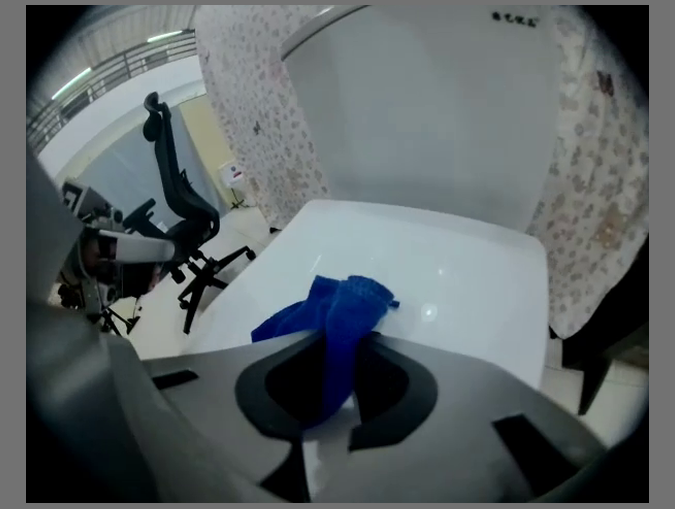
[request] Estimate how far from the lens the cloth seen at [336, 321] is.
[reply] About 8.7 cm
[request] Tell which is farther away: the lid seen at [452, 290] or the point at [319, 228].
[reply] The point at [319, 228]
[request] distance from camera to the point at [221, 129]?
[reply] About 81.8 cm
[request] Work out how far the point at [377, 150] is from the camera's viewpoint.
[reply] About 18.9 cm
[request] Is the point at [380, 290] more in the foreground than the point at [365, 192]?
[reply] Yes
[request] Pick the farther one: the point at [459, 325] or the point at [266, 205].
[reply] The point at [266, 205]
